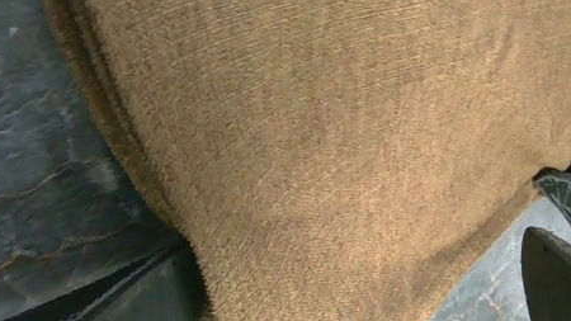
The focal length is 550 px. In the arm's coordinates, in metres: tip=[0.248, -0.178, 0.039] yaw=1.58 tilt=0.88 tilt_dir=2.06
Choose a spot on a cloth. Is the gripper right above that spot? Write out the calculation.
Cloth: at (330, 24)
Going straight down, the gripper lands at: (290, 201)
Gap right in the picture ≈ 0.018 m
Gap up in the picture ≈ 0.051 m
Picture right, in the arm's axes = (cos(yaw), sin(yaw)) = (cos(1.58), sin(1.58)) = (-0.009, 1.000)
Picture up, in the arm's axes = (-sin(yaw), cos(yaw)) = (-1.000, -0.009)
Move = gap right × picture right + gap up × picture up = 0.018 × (-0.009, 1.000) + 0.051 × (-1.000, -0.009) = (-0.051, 0.018) m
Goal = tip + move = (0.248, -0.178) + (-0.051, 0.018) = (0.197, -0.160) m
Distance to move = √((-0.051)² + 0.018²) = 0.054 m
Lined up (within 0.02 m)? 0.054 ≥ 0.02, so no
